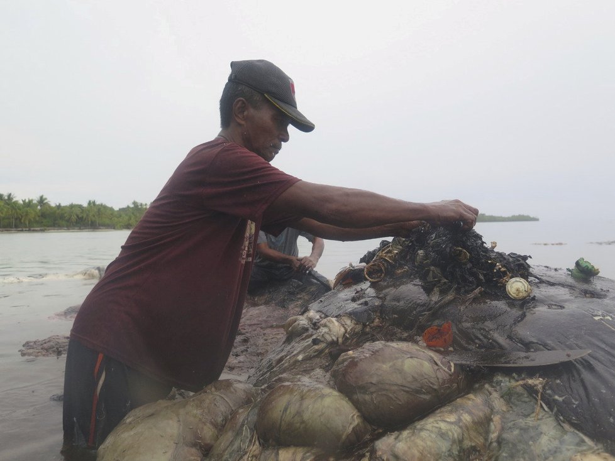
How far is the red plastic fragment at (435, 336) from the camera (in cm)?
227.0
